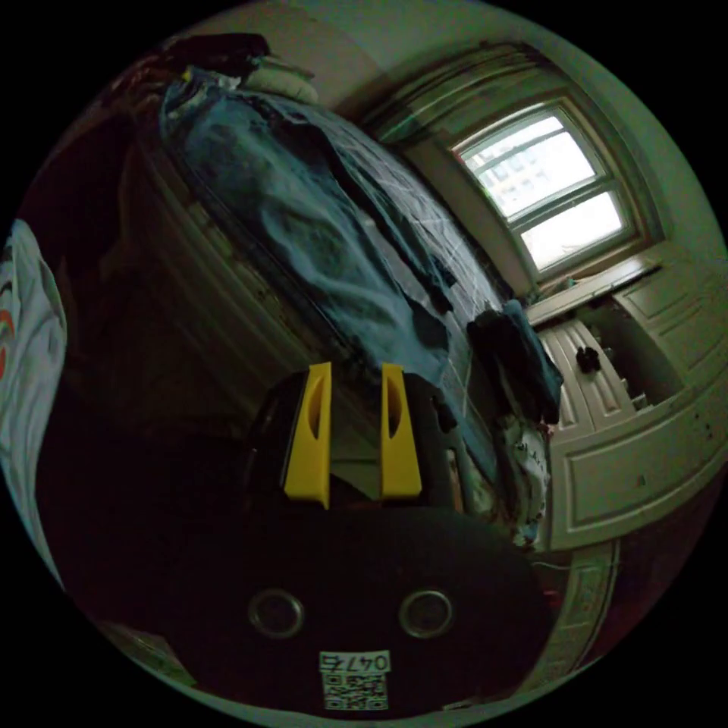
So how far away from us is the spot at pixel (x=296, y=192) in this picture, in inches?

9.8 in

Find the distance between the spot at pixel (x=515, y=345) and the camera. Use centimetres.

51.4 cm

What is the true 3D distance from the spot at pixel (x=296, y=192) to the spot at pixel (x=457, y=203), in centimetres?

235.2 cm

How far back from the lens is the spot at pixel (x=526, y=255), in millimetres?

1875 mm

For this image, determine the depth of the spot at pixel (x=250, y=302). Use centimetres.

23.9 cm

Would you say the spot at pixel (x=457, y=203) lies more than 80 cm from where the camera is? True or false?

true

